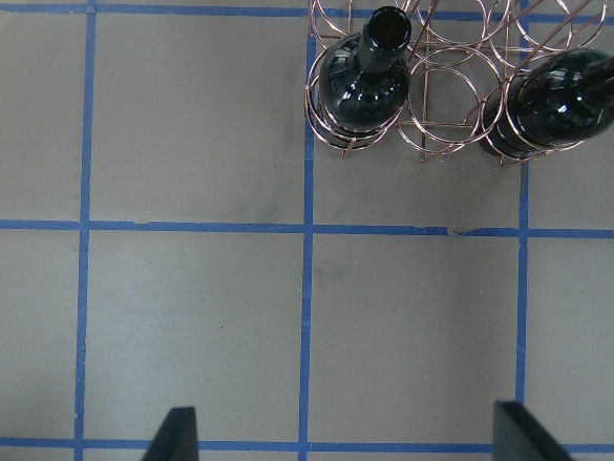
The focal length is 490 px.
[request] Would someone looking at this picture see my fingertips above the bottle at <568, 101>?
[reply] No.
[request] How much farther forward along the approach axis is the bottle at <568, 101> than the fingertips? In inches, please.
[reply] Approx. 8.4 in.
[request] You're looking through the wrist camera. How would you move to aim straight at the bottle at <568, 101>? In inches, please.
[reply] The move is 7.2 in to the right and 5.5 in up.
